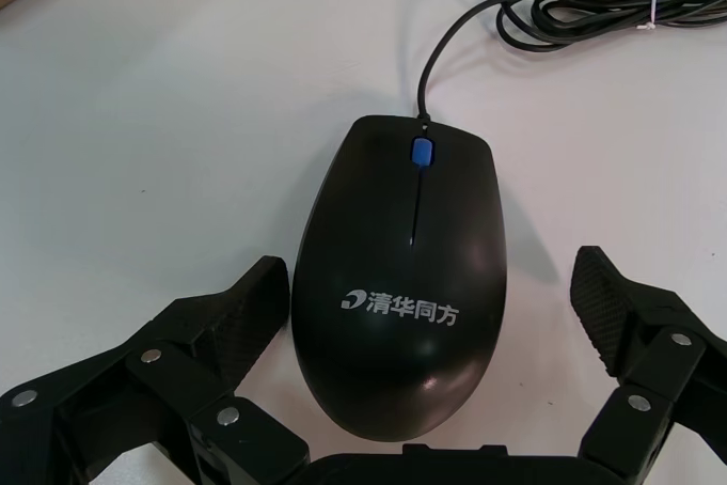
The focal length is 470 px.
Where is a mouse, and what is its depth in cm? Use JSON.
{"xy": [401, 257], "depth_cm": 12.2}
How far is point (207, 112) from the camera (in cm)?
16.8
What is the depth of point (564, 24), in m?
0.205
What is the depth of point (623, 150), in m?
0.192
